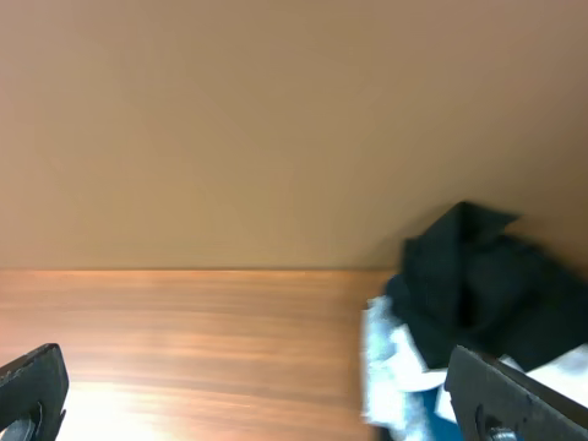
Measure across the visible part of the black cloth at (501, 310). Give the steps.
Actual size ≈ 18.7 cm
Edge pixels: (436, 220), (540, 364)
Apparent size = √((540 − 436)² + (364 − 220)²) = 178 px
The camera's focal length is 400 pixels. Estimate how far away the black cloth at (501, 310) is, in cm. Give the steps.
Depth = focal length × actual size ÷ apparent size = 400 × 18.7 ÷ 178 = 42.0 cm
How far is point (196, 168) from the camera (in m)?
0.569
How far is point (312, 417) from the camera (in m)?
0.523
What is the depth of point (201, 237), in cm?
68.6
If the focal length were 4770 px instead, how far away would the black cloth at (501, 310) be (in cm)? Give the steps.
Depth = focal length × actual size ÷ apparent size = 4770 × 18.7 ÷ 178 = 501.1 cm
